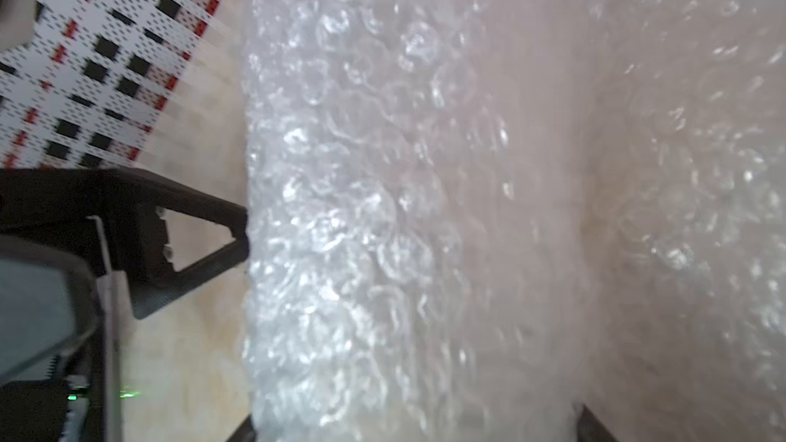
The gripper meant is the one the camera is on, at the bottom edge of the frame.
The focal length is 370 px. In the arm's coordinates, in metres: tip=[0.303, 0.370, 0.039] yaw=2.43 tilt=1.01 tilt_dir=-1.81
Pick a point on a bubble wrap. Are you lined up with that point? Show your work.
Bubble wrap: at (667, 47)
Going straight down, the gripper lands at: (473, 426)
Gap right in the image ≈ 0.075 m
Gap up in the image ≈ 0.102 m
Image right, in the arm's axes = (cos(yaw), sin(yaw)) = (cos(2.43), sin(2.43)) = (-0.757, 0.653)
Image up, in the arm's axes = (-sin(yaw), cos(yaw)) = (-0.653, -0.757)
Move = gap right * image right + gap up * image up = 0.075 * (-0.757, 0.653) + 0.102 * (-0.653, -0.757) = (-0.123, -0.028) m
Target = tip + move = (0.303, 0.370) + (-0.123, -0.028) = (0.180, 0.342) m
Length of the move = sqrt((-0.123)^2 + (-0.028)^2) = 0.126 m
Lined up (within 0.02 m)? 0.126 >= 0.02, so no
